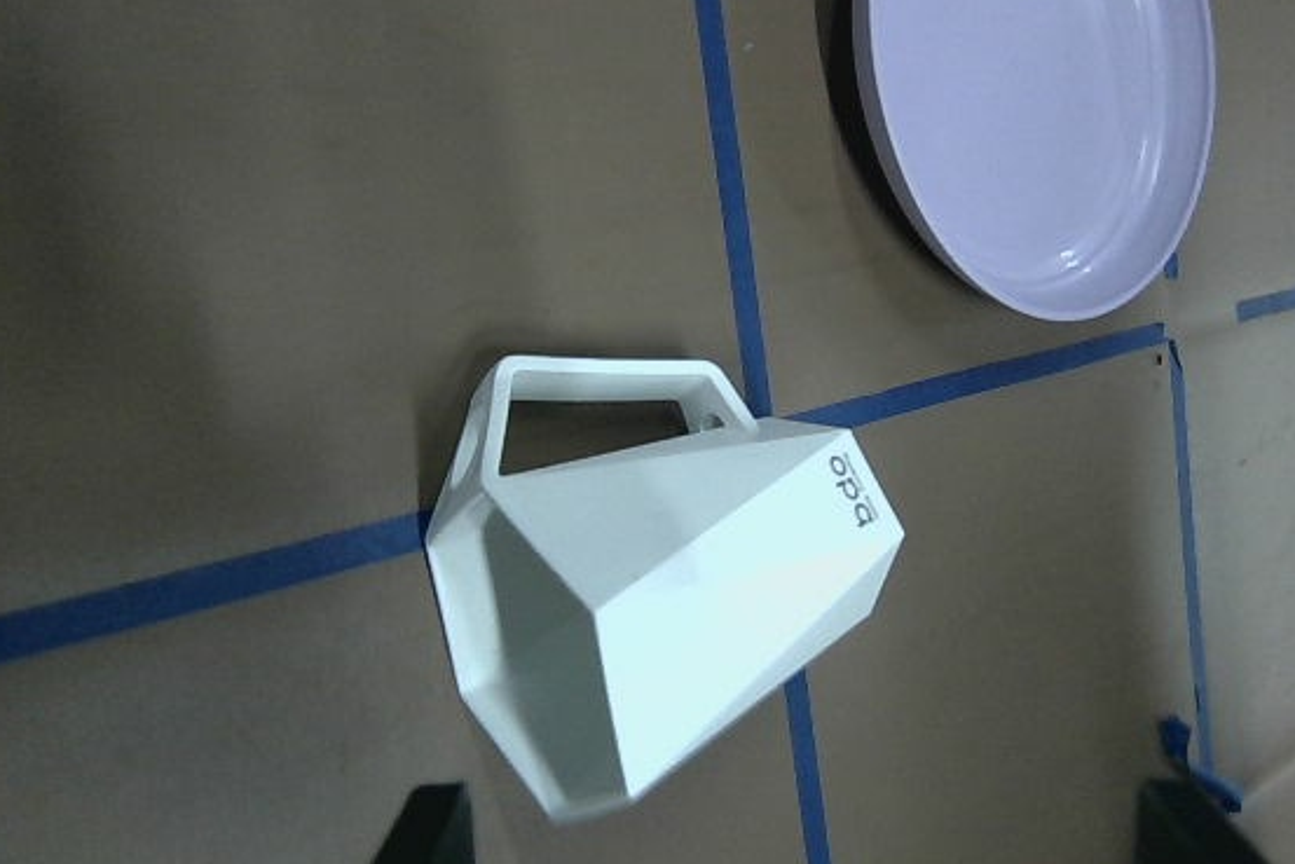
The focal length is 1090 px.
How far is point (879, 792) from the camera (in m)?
0.38
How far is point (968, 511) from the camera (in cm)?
40.5
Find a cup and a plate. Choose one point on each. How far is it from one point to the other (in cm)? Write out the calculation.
Cup: at (670, 602), depth ≈ 24.1 cm
Plate: at (1050, 62), depth ≈ 41.8 cm
Difference across the image ≈ 22.3 cm
Depth difference = 41.8 - 24.1 = 17.7 cm
Total distance = √(difference across the image² + depth difference²) = √(22.3² + 17.7²) = 28.5 cm
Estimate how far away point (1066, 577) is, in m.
0.44
